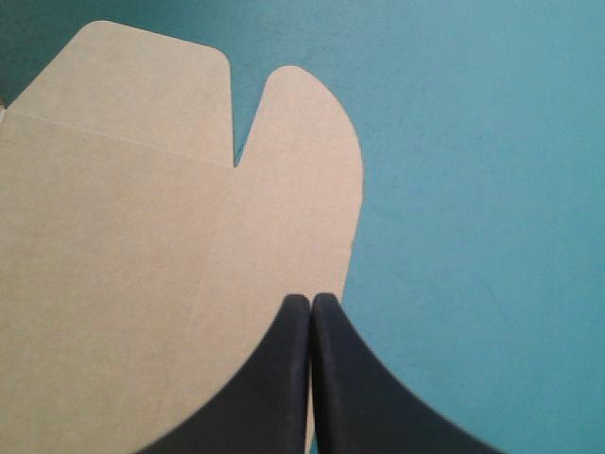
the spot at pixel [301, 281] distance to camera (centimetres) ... 34.0
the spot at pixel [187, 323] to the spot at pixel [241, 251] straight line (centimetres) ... 6.3
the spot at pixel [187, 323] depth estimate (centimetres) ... 32.8
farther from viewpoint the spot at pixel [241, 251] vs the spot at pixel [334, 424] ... spot at pixel [241, 251]
